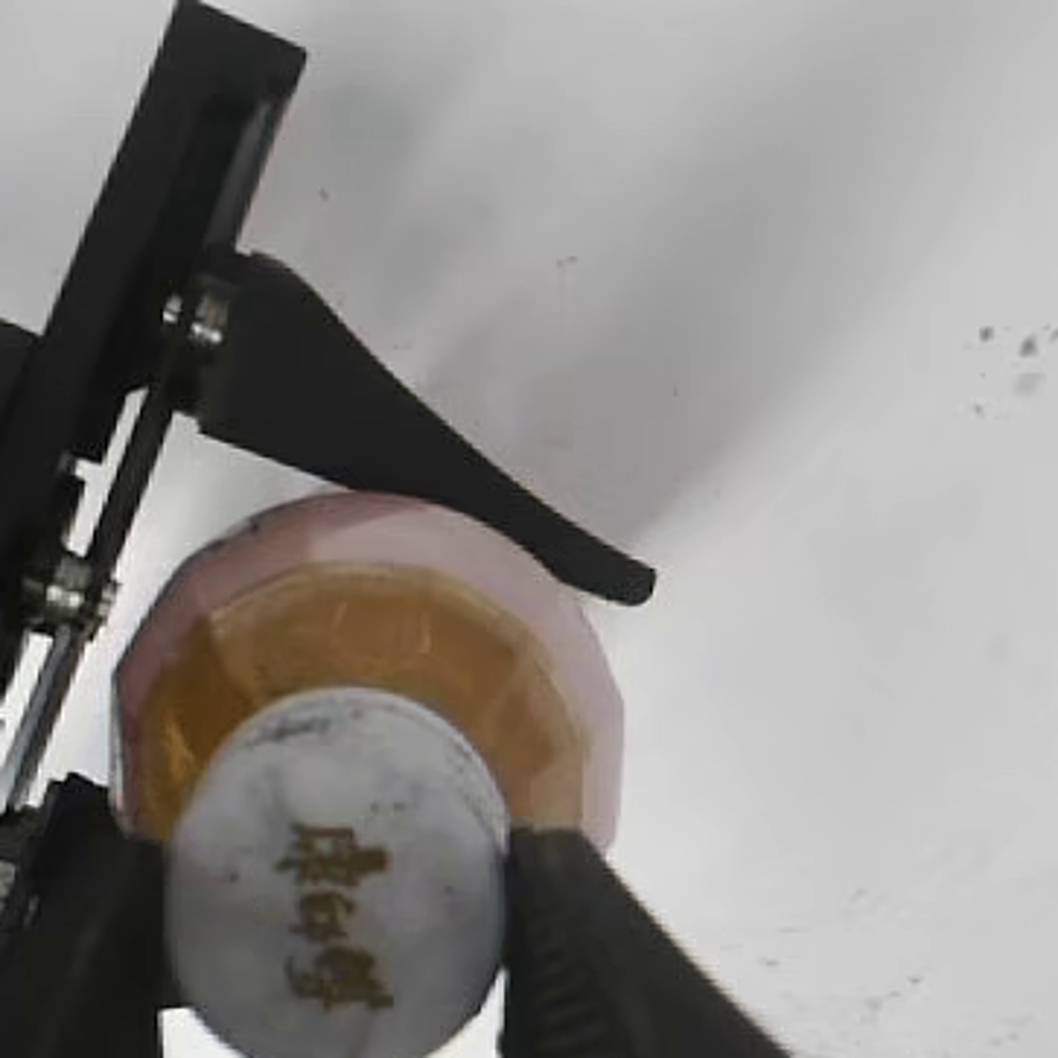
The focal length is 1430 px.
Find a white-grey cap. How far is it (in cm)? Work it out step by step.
Location: (342, 829)
Endpoints: (167, 879), (502, 889)
Span in pixels = √((502 - 167)² + (889 - 879)²) = 335 px
Actual span ≈ 2.7 cm
Depth = focal length × actual span / span in pixels = 1430 × 2.7 / 335 = 11.5 cm
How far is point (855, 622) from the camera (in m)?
0.321
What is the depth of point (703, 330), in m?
0.314
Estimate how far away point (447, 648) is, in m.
0.150
